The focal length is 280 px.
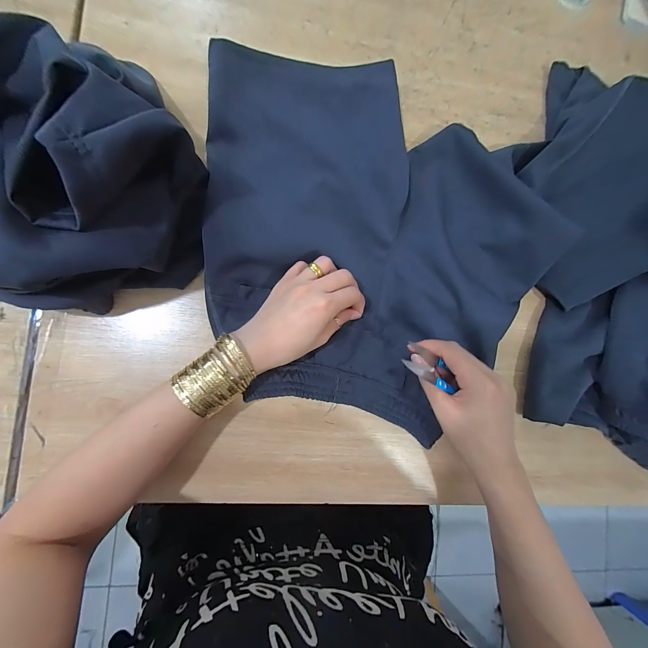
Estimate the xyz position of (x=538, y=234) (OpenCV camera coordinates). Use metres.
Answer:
(0.239, -0.100, 0.314)

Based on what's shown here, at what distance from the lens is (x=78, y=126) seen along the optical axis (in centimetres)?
18.7

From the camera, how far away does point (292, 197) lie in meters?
0.309

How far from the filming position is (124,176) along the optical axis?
0.695 ft

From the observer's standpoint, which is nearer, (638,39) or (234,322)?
(234,322)

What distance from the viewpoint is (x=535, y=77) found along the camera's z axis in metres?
0.377

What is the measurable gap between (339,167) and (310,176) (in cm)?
3.4

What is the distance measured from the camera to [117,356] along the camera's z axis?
0.295m

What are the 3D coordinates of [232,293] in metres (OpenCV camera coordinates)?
(-0.097, -0.032, 0.300)

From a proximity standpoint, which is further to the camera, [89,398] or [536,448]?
[536,448]

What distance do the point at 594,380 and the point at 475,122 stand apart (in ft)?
1.153

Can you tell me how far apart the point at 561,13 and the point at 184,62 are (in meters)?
0.497

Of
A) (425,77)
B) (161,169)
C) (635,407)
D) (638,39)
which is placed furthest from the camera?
(638,39)

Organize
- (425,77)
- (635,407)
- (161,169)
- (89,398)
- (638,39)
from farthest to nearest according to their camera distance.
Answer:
(638,39), (425,77), (635,407), (89,398), (161,169)

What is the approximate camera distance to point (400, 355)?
32.1 centimetres

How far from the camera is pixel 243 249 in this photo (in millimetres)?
294

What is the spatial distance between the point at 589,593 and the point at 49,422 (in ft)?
6.442

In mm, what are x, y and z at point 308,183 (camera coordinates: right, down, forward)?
(-17, -155, 313)

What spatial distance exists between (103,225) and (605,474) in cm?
63.2

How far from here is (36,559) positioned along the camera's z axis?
0.607ft

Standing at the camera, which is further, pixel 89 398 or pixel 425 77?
pixel 425 77

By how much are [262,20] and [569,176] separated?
1.318 ft

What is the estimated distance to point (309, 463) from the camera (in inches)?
12.43
